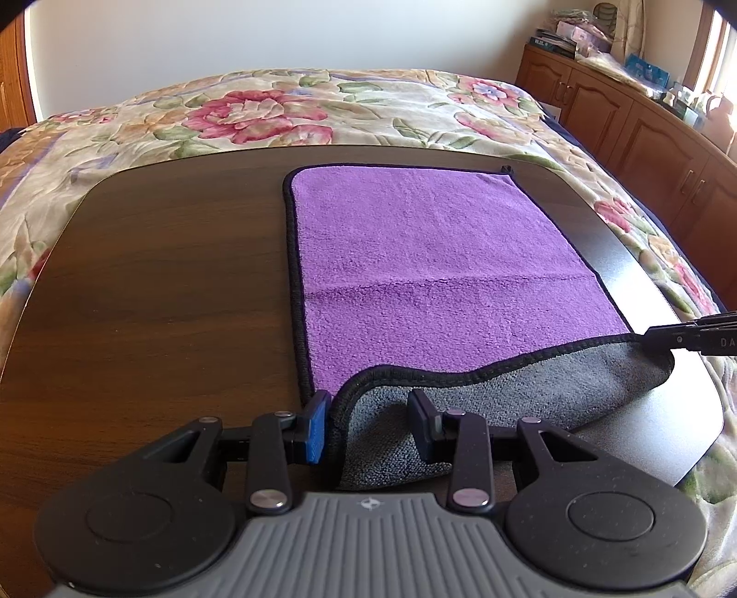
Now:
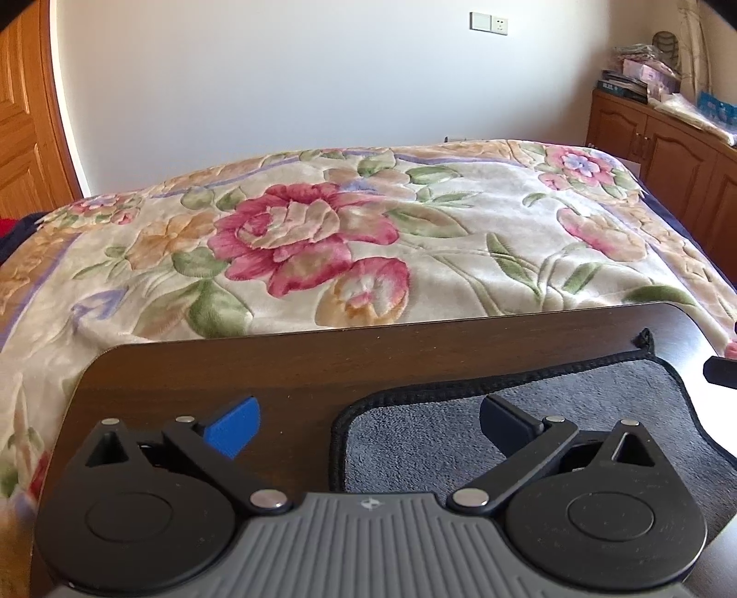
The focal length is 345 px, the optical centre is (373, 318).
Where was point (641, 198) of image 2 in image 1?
[542, 119]
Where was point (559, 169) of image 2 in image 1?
[468, 92]
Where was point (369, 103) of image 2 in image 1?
[312, 43]
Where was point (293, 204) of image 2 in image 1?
[248, 101]
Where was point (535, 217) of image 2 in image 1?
[435, 113]
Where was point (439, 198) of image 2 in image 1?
[361, 100]
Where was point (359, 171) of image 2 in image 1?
[300, 84]
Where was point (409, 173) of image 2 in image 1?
[339, 85]
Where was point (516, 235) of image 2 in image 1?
[416, 120]
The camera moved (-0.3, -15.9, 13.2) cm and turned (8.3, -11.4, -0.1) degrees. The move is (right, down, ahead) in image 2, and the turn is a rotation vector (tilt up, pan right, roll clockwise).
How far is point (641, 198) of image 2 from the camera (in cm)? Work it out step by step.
Same point in image 1: (542, 119)
Lens distortion: too large to triangulate
Depth ≈ 54.2 cm
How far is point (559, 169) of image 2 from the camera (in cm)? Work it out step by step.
Same point in image 1: (468, 92)
Lens distortion: too large to triangulate
Depth ≈ 59.4 cm
